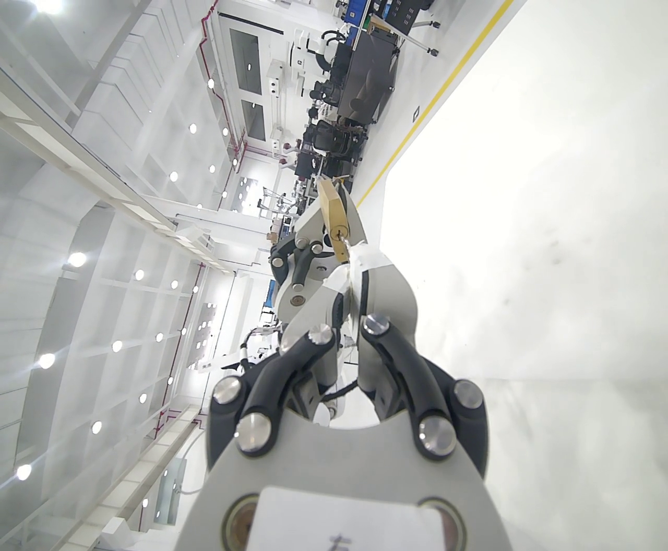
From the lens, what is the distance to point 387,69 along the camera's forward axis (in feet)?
10.622

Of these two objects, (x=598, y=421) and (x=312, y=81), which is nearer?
(x=598, y=421)

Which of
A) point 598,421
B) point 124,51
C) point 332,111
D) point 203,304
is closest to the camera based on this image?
point 598,421

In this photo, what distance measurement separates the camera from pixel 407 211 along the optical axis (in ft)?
1.790

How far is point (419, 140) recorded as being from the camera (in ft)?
1.799

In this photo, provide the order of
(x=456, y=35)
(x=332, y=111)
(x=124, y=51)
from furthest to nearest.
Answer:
(x=332, y=111)
(x=124, y=51)
(x=456, y=35)

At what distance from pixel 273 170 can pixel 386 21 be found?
15.635ft

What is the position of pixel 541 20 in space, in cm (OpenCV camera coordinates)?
(24.8, -28.6, 27.3)

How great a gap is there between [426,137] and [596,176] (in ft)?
1.233

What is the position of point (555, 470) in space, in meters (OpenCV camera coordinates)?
(0.177, 0.174, 0.180)

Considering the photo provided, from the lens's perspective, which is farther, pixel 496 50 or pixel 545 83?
pixel 496 50

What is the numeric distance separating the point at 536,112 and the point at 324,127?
421.5 cm

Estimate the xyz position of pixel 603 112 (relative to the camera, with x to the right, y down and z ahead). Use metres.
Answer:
(0.230, -0.124, 0.196)

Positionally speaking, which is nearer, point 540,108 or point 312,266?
point 312,266

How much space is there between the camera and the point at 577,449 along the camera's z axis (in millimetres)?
169

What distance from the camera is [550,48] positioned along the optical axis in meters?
0.257

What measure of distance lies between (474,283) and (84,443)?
550.6cm

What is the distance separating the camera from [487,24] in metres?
1.455

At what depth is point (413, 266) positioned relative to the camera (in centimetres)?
47.3

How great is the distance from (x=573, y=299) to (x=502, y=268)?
82 millimetres

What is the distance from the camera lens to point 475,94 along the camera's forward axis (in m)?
0.381

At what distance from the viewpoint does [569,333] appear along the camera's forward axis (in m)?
0.197

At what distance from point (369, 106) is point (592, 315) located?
13.164ft
